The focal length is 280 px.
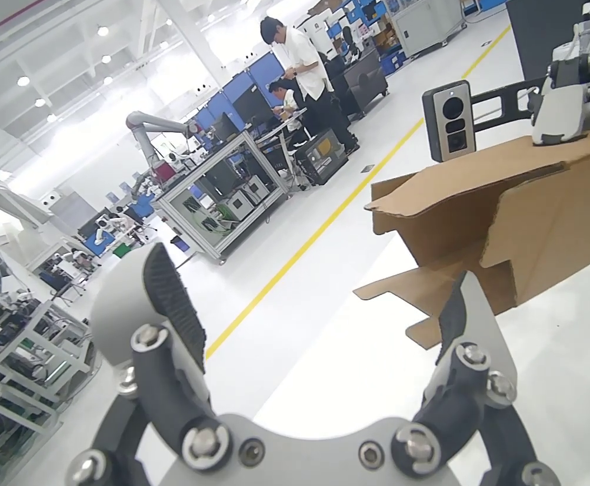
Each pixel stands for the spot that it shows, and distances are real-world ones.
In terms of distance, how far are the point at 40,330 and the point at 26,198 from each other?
15.343 feet

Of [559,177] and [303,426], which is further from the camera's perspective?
[303,426]

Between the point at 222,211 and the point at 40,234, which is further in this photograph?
the point at 40,234

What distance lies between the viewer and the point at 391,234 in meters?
1.757

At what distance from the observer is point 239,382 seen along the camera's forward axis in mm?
1585

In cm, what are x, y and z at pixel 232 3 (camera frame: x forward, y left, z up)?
(680.8, 152.3, 575.5)

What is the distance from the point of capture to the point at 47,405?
2.889 meters

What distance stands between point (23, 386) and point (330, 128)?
14.006 feet

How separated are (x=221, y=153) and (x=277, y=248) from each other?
1.234m

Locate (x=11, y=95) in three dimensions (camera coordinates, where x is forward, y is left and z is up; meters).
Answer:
(5.830, 6.003, 3.129)

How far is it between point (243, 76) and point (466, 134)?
297.82 inches

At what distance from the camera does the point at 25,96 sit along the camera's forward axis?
6094 mm

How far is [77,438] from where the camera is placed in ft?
7.205

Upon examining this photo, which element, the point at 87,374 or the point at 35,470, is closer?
the point at 35,470

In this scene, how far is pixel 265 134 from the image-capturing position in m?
3.269

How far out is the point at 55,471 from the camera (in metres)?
2.037

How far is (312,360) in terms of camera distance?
517mm
